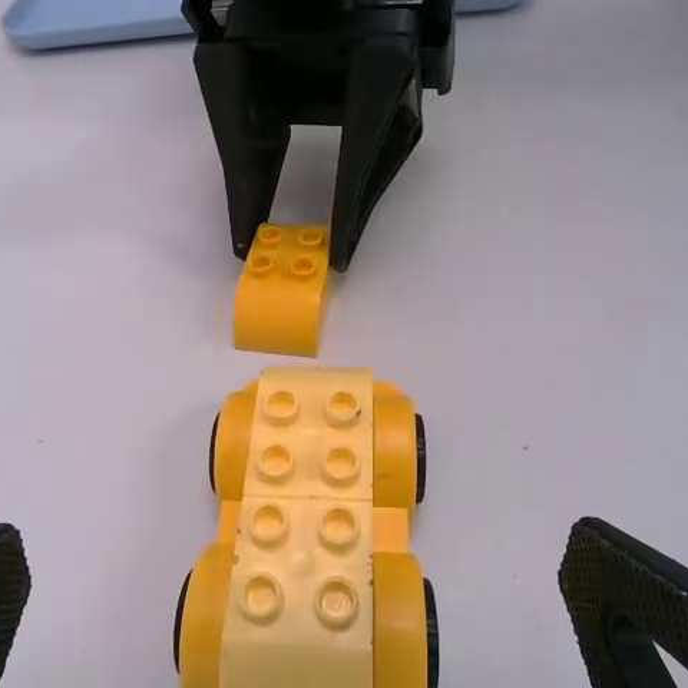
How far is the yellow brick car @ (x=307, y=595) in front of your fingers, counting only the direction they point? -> 0.015 meters
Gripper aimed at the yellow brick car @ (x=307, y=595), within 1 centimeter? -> no
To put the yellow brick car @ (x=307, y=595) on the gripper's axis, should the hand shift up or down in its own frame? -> down
